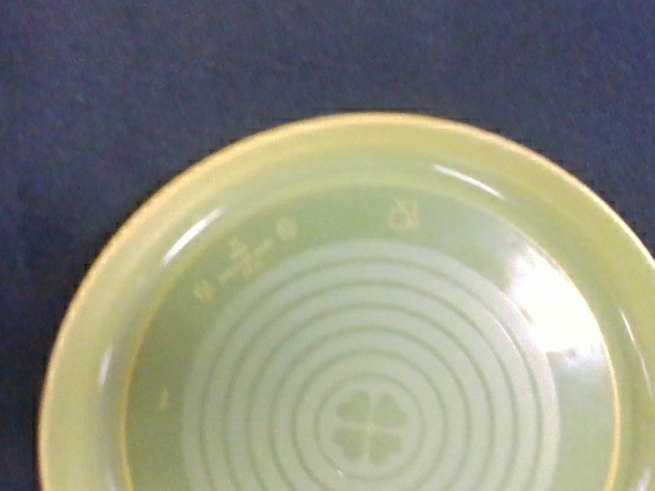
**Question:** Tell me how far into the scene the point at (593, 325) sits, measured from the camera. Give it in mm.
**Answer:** Roughly 238 mm

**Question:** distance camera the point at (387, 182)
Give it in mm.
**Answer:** Roughly 237 mm

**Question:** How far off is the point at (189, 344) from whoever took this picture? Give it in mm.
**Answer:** Roughly 239 mm

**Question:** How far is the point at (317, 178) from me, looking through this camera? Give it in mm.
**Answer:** Roughly 236 mm

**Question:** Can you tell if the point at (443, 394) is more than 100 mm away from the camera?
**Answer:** Yes

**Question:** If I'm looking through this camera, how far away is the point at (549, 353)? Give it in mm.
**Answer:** Roughly 238 mm

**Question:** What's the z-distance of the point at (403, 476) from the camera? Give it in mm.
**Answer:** Roughly 239 mm

